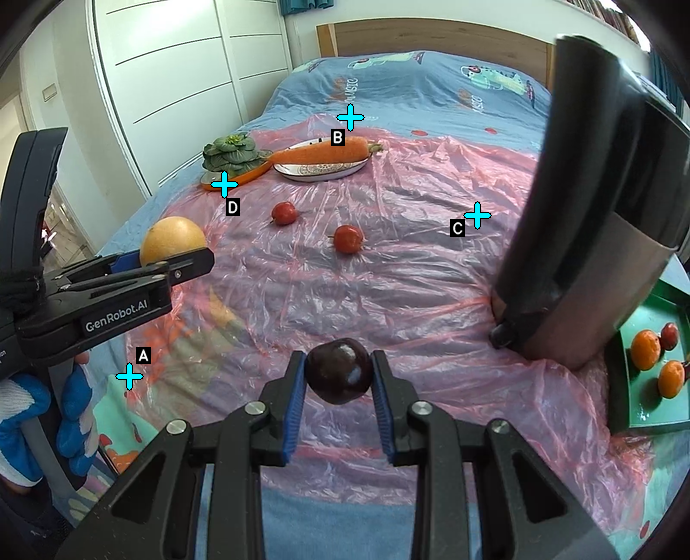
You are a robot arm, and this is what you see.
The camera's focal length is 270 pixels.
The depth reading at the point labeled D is 45.6 centimeters.
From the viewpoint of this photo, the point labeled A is 22.0 centimeters away.
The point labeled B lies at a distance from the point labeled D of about 46.8 centimeters.
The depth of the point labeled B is 68.5 centimeters.
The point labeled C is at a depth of 28.2 centimeters.
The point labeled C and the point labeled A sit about 45.1 centimeters from each other.
